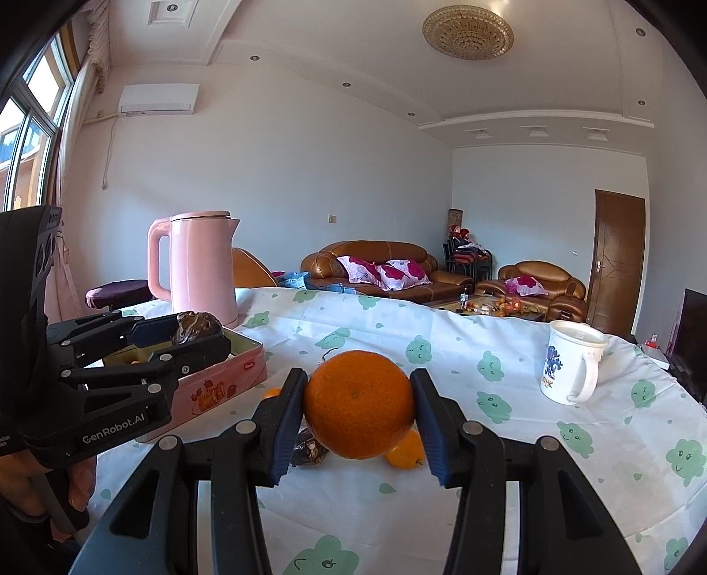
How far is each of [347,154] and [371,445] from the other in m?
3.468

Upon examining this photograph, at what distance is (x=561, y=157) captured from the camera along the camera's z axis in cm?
281.9

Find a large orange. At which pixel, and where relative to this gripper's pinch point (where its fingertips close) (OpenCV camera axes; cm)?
[359, 405], offset (0.0, 0.0, -3.5)

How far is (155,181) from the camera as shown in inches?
69.30

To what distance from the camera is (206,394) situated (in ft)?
0.816

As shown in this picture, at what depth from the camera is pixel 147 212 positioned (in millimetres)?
1791

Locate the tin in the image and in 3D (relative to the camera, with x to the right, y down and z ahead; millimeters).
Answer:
[234,376], at (-141, 83, 284)

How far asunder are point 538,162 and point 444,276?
8.319ft

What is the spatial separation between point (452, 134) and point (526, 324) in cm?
446.6

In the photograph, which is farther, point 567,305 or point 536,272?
point 536,272

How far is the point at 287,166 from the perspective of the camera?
101.22 inches

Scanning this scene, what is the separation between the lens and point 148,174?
1.690 meters

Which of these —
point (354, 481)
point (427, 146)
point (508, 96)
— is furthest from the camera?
point (427, 146)

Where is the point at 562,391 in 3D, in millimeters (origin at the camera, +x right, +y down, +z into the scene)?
(274, 116, 272)

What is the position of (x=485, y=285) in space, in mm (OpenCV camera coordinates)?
(1668, -249, 3243)

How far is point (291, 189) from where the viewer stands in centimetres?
267.0

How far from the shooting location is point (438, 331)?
44.9 centimetres

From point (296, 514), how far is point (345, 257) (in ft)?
8.908

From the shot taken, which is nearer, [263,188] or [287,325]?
[287,325]
